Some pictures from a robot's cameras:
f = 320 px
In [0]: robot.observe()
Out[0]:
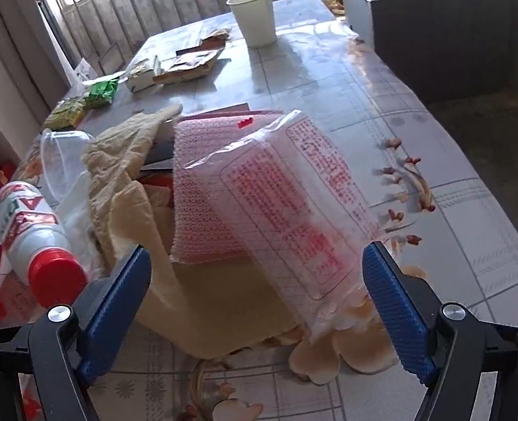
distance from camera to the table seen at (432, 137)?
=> Relative to the camera, the table seen at (432, 137) sits at a depth of 24.7 cm.
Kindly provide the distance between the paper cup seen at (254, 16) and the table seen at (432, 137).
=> As the crow flies, the paper cup seen at (254, 16) to the table seen at (432, 137) is 32.7 cm.
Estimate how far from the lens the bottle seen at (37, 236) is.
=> Relative to the camera, the bottle seen at (37, 236) sits at a depth of 17.6 cm.
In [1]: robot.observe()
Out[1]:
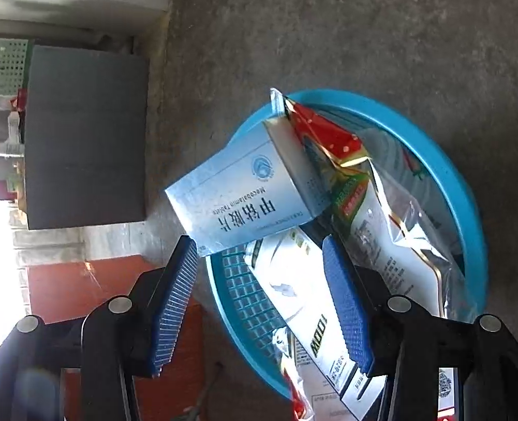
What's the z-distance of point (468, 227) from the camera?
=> The distance between the camera and point (468, 227) comes out to 14.9 cm.
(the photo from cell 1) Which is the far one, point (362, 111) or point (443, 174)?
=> Between point (362, 111) and point (443, 174), the object deeper in the scene is point (362, 111).
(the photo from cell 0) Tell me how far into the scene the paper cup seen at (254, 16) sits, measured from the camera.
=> The camera is separated from the paper cup seen at (254, 16) by 41.3 cm.
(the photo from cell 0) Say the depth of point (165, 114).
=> Point (165, 114) appears at a camera distance of 24.6 cm.
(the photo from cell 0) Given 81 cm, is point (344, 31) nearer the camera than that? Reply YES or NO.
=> YES
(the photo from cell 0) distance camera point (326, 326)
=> Point (326, 326) lies at roughly 17.2 cm from the camera.
